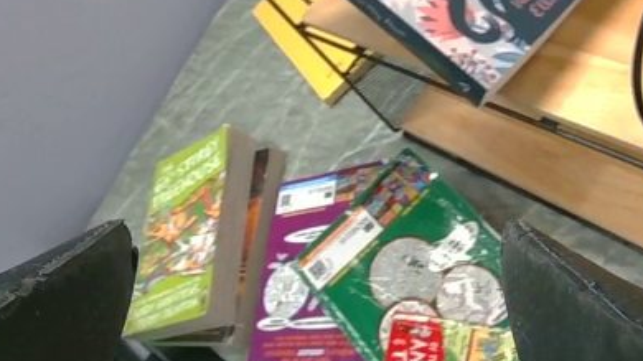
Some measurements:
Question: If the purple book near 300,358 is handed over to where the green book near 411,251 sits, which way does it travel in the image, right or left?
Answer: right

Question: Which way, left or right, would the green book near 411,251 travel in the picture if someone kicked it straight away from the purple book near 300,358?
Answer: right

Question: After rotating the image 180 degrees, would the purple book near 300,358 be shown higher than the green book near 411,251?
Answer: yes

